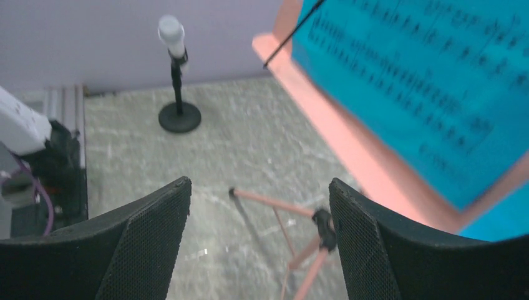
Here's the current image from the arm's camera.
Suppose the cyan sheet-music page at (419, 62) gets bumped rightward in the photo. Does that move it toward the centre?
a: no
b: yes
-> a
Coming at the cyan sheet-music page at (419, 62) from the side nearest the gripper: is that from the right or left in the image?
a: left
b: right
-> a
